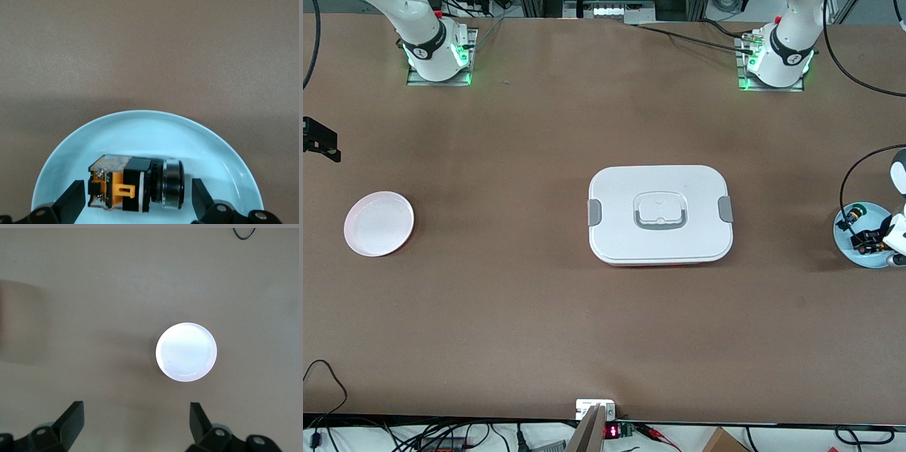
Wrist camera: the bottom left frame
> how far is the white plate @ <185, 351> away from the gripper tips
0.418 m
